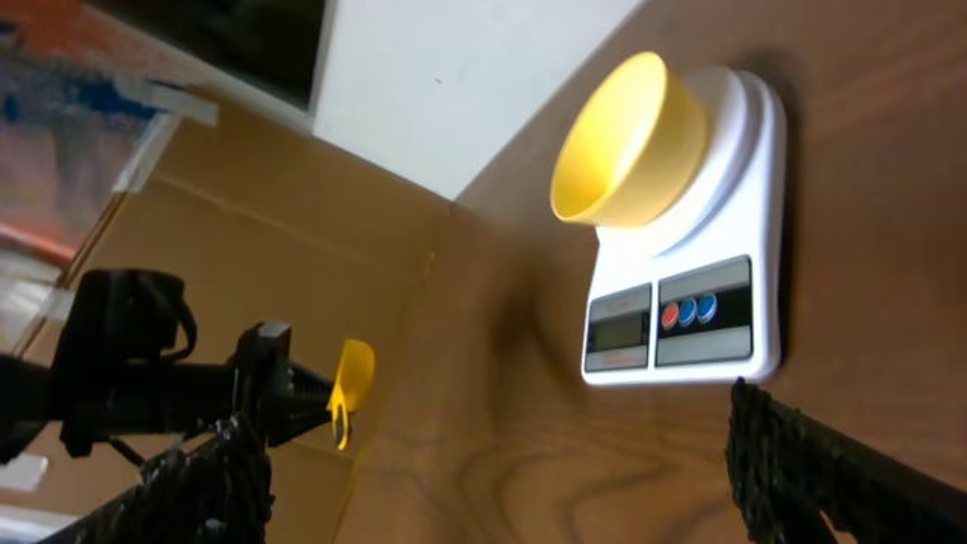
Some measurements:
[INFO] fingertips to the blue button at (710,302) along approach axis: 166mm
[INFO] the blue button at (710,302) side relative to gripper (left/right): Right
